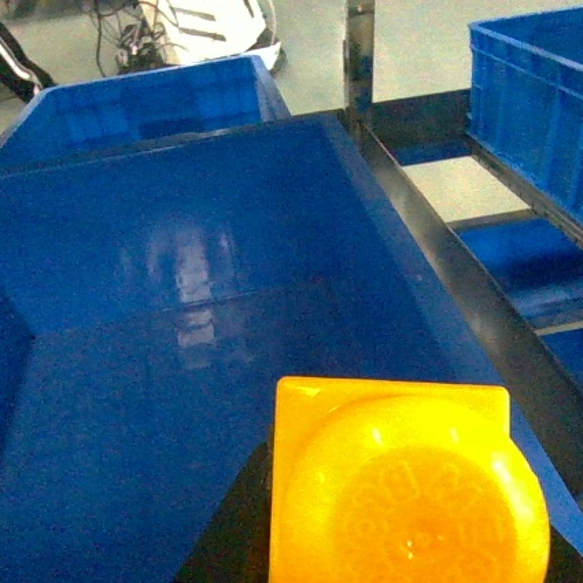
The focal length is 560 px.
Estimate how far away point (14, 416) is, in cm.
48.2
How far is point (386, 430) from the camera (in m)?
0.065
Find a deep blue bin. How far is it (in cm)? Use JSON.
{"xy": [232, 92], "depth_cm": 82.9}
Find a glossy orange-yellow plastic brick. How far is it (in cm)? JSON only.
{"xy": [412, 541], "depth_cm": 6.0}
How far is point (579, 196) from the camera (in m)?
0.637
